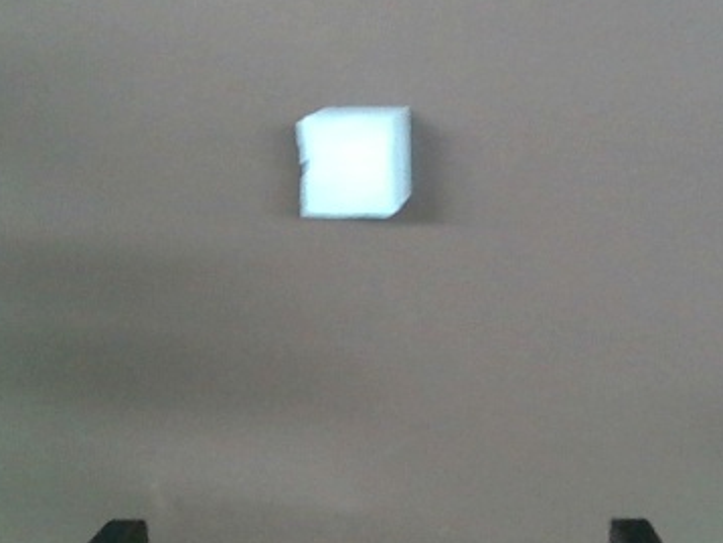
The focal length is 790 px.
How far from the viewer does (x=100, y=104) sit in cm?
56.7

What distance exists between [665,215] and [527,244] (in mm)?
95

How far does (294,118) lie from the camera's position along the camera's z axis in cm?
54.6

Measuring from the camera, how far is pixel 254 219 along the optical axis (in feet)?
1.881

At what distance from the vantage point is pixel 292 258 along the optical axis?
57.7 centimetres

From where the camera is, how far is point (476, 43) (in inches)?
20.07

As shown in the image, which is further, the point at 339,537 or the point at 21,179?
the point at 339,537

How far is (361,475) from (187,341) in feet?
0.561

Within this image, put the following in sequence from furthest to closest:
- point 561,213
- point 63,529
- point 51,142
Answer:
point 63,529, point 51,142, point 561,213

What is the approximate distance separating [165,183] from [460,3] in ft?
0.801

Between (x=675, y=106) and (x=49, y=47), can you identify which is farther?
(x=49, y=47)

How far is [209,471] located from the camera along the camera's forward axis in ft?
2.109

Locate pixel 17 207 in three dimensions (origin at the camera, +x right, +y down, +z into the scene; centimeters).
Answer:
(-25.6, -4.8, 60.2)

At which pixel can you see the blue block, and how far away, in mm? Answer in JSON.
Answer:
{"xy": [355, 161], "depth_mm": 493}

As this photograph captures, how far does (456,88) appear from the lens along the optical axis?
521 millimetres

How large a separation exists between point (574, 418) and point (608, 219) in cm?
15.3

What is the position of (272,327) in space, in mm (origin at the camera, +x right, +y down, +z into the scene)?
(-66, 42, 596)

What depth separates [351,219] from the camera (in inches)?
22.07
